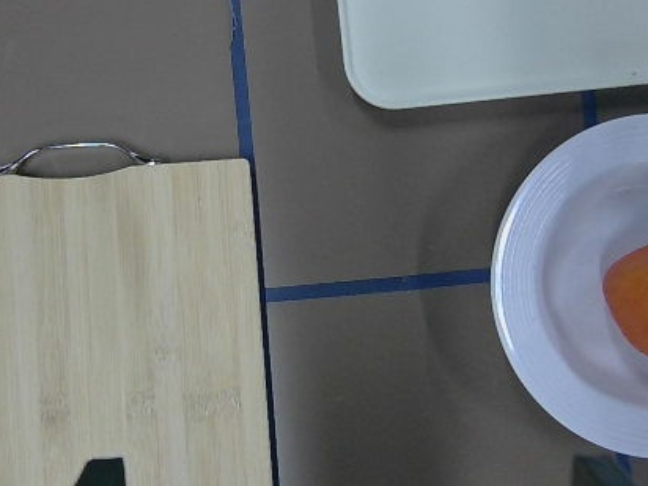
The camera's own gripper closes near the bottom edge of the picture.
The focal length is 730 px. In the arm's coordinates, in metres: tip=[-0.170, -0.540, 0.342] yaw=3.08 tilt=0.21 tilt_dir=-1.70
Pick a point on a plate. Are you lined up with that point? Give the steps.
Plate: pixel (636, 181)
Going straight down, the gripper lands at: (302, 347)
Gap right in the image ≈ 0.227 m
Gap up in the image ≈ 0.108 m
Image right, in the arm's axes = (cos(yaw), sin(yaw)) = (cos(3.08), sin(3.08)) = (-0.998, 0.062)
Image up, in the arm's axes = (-sin(yaw), cos(yaw)) = (-0.062, -0.998)
Move = gap right × image right + gap up × image up = 0.227 × (-0.998, 0.062) + 0.108 × (-0.062, -0.998) = (-0.233, -0.094) m
New position = tip + move = (-0.170, -0.540) + (-0.233, -0.094) = (-0.403, -0.634) m
Length of the move = √((-0.233)² + (-0.094)²) = 0.251 m
Lined up (within 0.02 m)? 0.251 ≥ 0.02, so no
